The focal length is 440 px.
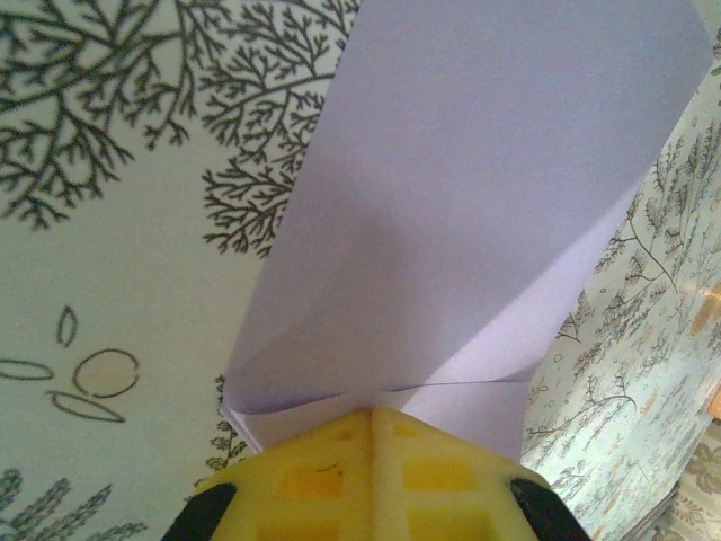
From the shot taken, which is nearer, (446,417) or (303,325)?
(303,325)

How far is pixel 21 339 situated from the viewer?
1.89 inches

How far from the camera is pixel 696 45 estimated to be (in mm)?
120

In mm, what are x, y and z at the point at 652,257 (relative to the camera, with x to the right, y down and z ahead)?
(110, -5, 166)

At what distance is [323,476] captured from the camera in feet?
0.23

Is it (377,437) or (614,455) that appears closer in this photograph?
(377,437)

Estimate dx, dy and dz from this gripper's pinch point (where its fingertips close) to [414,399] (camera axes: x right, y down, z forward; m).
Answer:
(0.010, -0.005, 0.007)

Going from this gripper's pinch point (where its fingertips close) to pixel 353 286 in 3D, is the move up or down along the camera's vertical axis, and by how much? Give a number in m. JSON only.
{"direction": "up", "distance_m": 0.032}

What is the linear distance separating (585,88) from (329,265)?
71 mm

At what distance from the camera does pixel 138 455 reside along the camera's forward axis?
0.206 feet

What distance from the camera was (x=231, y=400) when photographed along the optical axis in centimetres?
6.9

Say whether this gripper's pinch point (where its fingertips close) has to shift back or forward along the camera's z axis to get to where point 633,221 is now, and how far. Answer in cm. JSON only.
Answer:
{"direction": "forward", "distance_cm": 4.7}

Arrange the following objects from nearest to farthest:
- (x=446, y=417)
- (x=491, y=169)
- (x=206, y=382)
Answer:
(x=206, y=382), (x=491, y=169), (x=446, y=417)

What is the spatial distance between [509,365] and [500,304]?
0.03 metres

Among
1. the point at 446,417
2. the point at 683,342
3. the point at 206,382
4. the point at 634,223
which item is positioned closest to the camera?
the point at 206,382

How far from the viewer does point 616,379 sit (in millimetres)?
200

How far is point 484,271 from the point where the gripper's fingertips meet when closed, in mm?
43

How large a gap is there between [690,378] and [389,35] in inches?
14.52

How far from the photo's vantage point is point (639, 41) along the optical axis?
10.1 centimetres

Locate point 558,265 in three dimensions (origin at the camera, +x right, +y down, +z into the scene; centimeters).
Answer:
(5.3, -0.2, 11.9)

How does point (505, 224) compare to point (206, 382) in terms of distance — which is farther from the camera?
point (505, 224)

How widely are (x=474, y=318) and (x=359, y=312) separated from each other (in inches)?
1.41

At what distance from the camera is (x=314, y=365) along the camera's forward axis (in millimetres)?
77

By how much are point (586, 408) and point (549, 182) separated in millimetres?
131

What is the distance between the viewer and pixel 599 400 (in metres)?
0.20

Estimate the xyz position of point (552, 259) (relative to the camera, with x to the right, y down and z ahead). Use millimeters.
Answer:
(50, -3, 116)

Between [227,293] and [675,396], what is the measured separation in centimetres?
36.1
